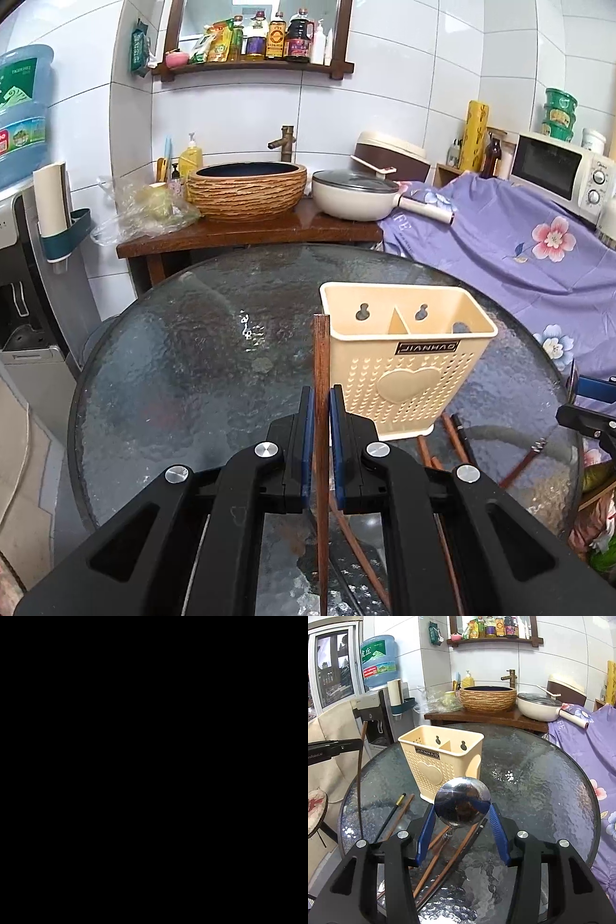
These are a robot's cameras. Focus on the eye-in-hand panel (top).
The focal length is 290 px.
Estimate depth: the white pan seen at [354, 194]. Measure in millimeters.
Maybe 786 millimeters.
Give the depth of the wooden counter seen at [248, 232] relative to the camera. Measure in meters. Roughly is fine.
I'd estimate 0.77 meters.
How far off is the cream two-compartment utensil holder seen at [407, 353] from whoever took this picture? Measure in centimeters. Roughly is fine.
The cream two-compartment utensil holder seen at [407, 353] sits about 20 centimeters away.
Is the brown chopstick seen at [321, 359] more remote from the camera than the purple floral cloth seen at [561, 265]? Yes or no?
No
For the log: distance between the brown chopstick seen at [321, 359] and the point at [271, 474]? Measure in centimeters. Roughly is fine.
The distance is about 6 centimeters.
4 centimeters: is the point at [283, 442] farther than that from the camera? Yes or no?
Yes
